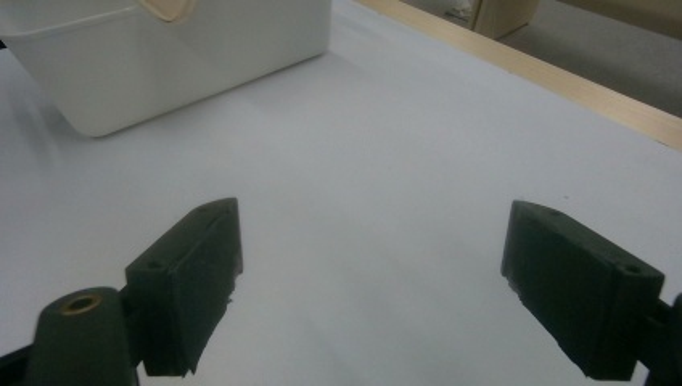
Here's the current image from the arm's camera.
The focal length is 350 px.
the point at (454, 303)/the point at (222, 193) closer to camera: The point at (454, 303).
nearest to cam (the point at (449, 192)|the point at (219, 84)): The point at (449, 192).
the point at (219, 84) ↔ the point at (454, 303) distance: 276 mm.
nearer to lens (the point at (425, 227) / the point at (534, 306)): The point at (534, 306).
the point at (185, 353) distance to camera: 68 mm.
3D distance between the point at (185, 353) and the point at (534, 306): 81 mm.
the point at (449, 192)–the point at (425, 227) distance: 39 mm.
